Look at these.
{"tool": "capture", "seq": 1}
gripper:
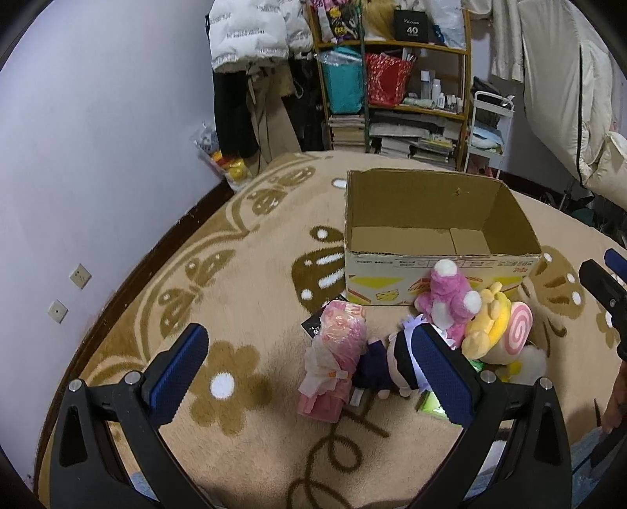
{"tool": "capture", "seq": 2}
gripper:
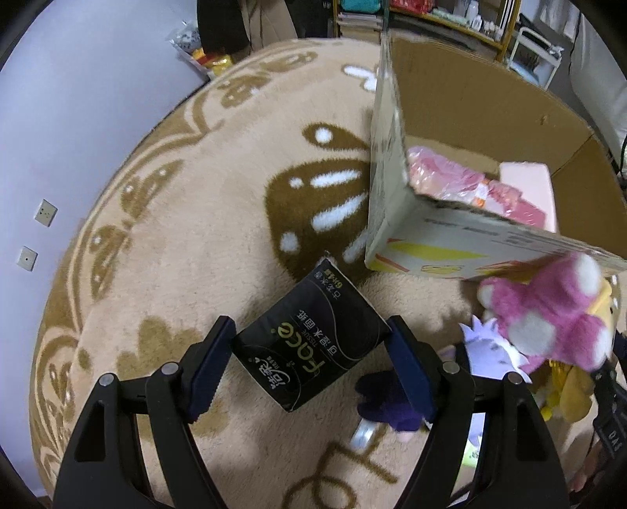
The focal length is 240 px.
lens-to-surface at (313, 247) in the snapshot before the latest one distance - 0.37 m
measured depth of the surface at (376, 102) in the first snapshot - 0.91 m
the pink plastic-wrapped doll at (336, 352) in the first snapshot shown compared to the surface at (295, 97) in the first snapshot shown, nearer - The pink plastic-wrapped doll at (336, 352) in the first snapshot shown
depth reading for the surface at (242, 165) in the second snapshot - 0.21 m
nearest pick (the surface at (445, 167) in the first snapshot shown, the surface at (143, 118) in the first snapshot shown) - The surface at (143, 118) in the first snapshot shown
